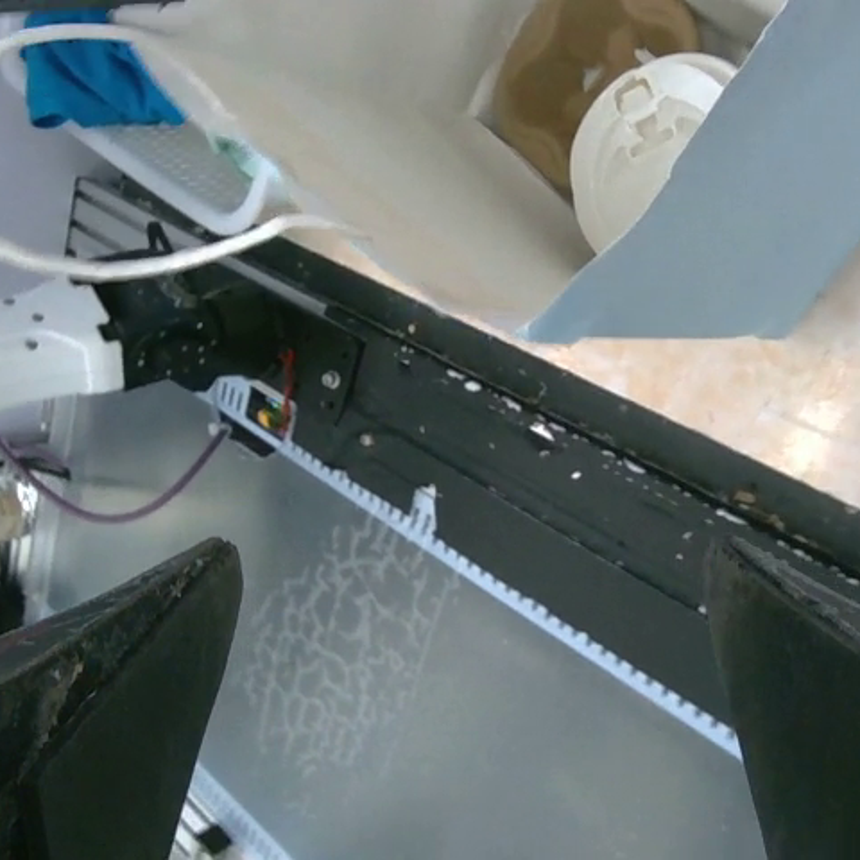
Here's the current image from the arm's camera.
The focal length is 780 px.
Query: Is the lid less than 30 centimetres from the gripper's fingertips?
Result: Yes.
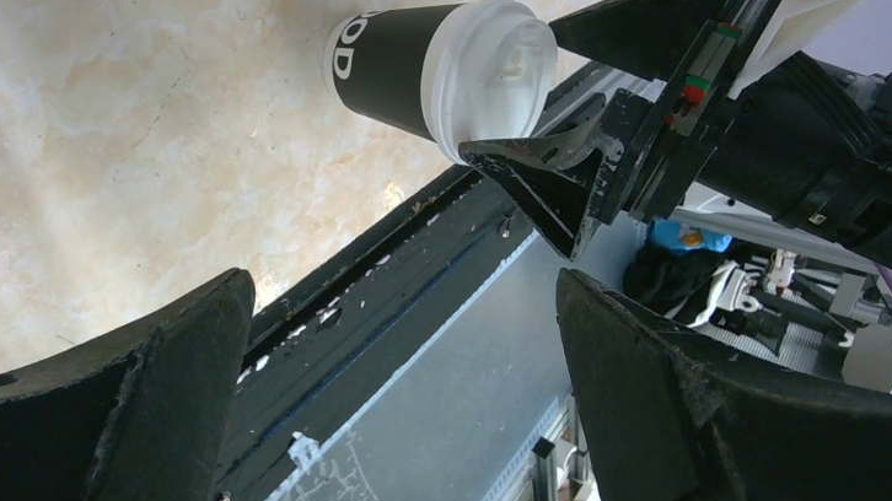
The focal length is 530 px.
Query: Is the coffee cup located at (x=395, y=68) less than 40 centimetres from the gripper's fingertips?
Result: Yes.
